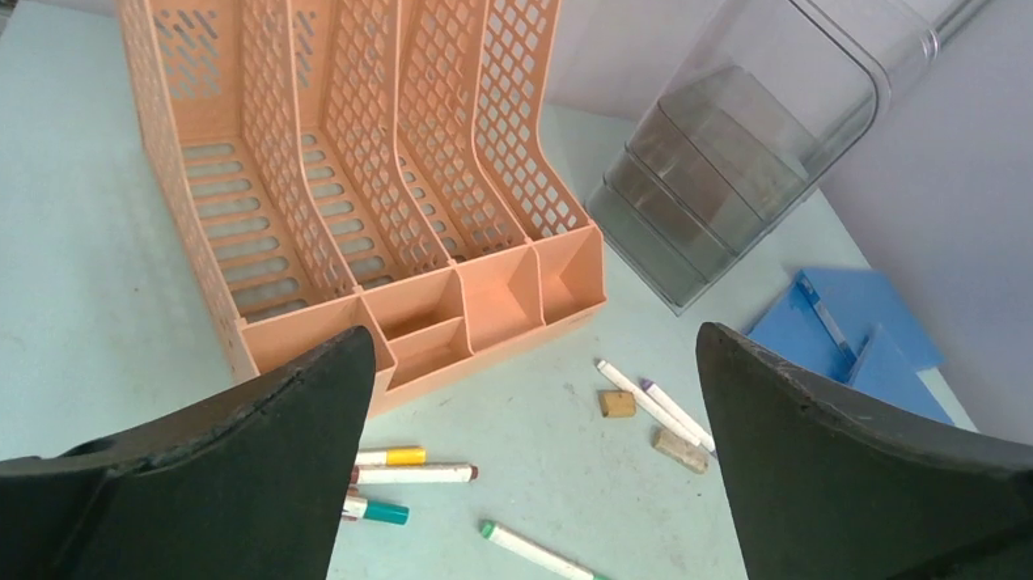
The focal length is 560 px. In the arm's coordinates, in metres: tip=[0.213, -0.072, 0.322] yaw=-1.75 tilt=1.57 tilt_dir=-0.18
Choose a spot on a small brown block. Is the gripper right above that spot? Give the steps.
Small brown block: at (618, 402)
Spot straight below the gripper: (359, 571)
Error right in the image ≈ 0.209 m
Error up in the image ≈ 0.156 m
Image right, in the arm's axes = (cos(yaw), sin(yaw)) = (cos(-1.75), sin(-1.75)) = (-0.178, -0.984)
Image up, in the arm's axes = (-sin(yaw), cos(yaw)) = (0.984, -0.178)
Move = error right * image right + error up * image up = 0.209 * (-0.178, -0.984) + 0.156 * (0.984, -0.178) = (0.116, -0.233) m
New position = tip + move = (0.213, -0.072) + (0.116, -0.233) = (0.329, -0.305) m
Length of the move = sqrt(0.116^2 + (-0.233)^2) = 0.260 m
Lined up (within 0.02 m)? 0.260 >= 0.02, so no
